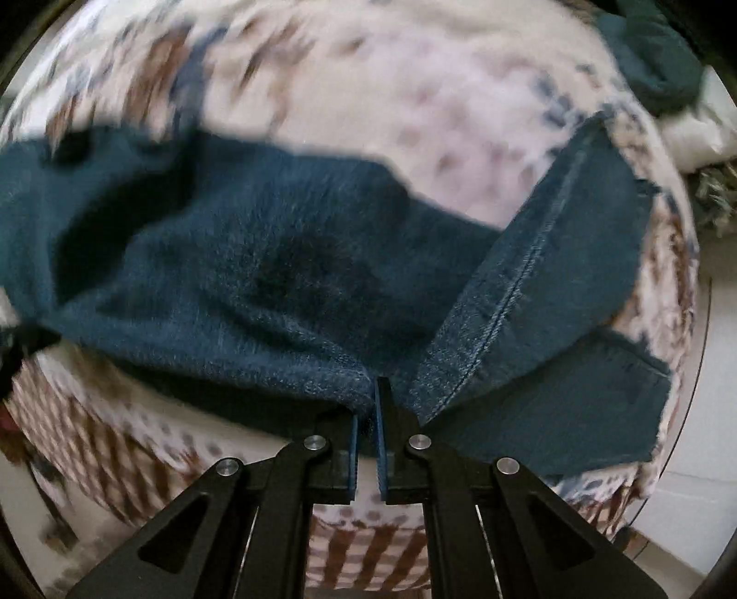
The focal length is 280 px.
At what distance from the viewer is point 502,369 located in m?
0.098

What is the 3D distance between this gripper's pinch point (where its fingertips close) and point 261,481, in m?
0.077

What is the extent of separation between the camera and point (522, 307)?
0.306 feet

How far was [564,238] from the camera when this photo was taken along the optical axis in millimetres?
92

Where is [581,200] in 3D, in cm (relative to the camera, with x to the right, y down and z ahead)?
(9.6, -4.9, 9.1)

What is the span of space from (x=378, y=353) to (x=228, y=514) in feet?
0.265

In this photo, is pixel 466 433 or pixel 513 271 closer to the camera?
pixel 513 271

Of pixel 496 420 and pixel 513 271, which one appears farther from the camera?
pixel 496 420

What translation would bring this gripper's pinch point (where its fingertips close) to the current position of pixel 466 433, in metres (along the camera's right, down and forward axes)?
(0.046, 0.021, -0.010)

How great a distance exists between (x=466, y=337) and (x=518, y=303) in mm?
24

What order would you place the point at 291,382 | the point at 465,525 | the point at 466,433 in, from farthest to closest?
1. the point at 466,433
2. the point at 291,382
3. the point at 465,525

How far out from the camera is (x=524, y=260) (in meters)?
0.091

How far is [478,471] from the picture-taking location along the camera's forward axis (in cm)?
6.0

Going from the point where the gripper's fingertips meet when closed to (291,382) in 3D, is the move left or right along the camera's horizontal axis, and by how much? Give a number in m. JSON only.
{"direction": "left", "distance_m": 0.024}

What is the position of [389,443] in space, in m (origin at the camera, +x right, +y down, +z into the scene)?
(0.006, 0.035, 0.070)

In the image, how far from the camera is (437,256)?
11.6cm

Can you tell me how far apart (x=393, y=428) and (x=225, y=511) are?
0.050 metres

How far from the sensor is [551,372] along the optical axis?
125 millimetres

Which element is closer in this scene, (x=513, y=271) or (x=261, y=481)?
(x=261, y=481)

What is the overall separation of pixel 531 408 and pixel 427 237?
10.3 centimetres

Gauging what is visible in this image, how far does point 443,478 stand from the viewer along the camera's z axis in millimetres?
55

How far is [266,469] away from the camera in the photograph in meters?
0.062

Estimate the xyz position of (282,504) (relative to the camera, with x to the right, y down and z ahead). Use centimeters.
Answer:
(-1.7, 4.0, 4.7)

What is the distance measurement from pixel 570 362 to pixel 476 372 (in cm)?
8.1

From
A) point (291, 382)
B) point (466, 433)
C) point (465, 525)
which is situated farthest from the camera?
point (466, 433)
